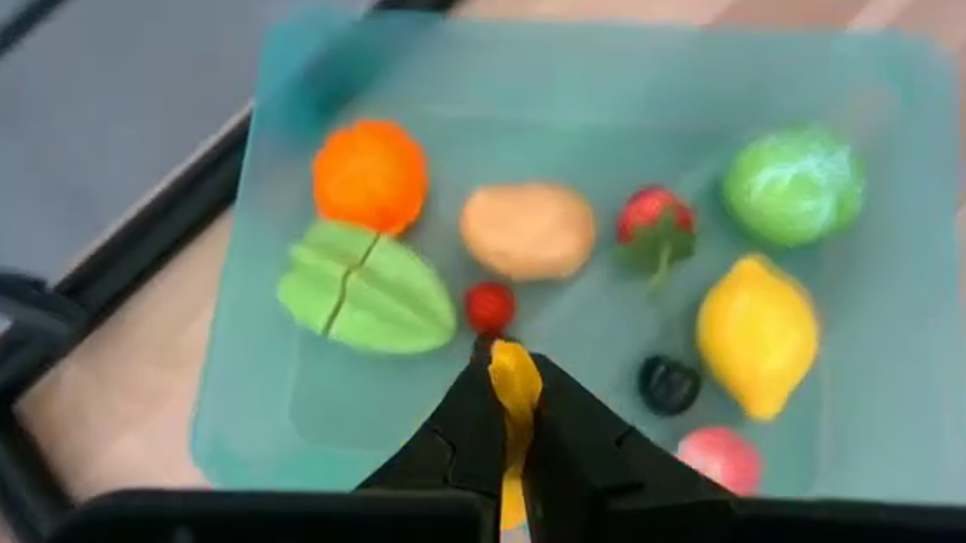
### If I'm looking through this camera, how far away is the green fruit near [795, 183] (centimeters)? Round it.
22

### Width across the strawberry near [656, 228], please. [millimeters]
33

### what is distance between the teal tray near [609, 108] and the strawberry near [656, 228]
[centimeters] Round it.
7

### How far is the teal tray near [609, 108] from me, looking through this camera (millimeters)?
268

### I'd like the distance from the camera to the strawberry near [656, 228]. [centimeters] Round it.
24

